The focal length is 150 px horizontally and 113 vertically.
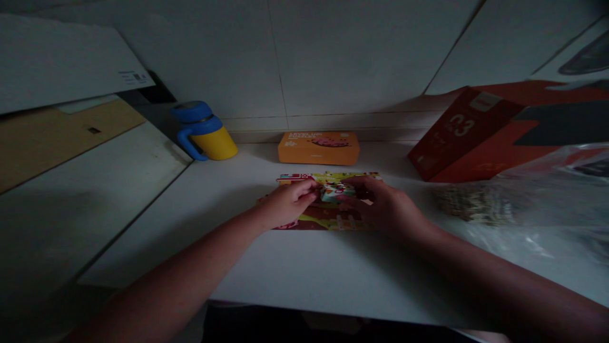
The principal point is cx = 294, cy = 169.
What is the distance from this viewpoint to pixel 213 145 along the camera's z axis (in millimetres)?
437

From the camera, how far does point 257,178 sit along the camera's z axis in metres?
0.410

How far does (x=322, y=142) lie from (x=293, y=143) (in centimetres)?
8.3

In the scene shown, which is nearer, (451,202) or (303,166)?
(451,202)

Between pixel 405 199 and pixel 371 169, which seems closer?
pixel 405 199

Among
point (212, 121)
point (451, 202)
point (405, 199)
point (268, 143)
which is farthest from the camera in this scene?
point (268, 143)

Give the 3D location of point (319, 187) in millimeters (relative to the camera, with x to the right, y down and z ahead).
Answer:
(49, 46, 290)

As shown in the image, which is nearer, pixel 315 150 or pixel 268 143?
pixel 315 150

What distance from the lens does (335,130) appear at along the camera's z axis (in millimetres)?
483

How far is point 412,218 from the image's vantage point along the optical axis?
0.678 ft

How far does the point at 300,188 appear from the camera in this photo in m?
0.268

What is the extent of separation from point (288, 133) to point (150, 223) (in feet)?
1.519

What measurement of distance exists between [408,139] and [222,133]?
583 millimetres

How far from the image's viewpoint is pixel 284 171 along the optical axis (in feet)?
1.381

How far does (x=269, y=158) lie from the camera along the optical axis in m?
0.468

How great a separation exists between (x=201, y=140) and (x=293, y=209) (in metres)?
0.366

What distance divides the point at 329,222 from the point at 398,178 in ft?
0.781

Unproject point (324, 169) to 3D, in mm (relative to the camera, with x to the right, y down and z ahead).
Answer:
(84, 1, 412)

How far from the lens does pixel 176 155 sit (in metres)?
0.467

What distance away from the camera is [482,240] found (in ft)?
0.811

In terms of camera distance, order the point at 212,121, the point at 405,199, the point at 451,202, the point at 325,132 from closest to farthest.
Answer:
the point at 405,199 → the point at 451,202 → the point at 212,121 → the point at 325,132

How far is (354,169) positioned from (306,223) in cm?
23.0

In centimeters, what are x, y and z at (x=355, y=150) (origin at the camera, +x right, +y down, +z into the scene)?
(16.5, -6.9, 39.6)
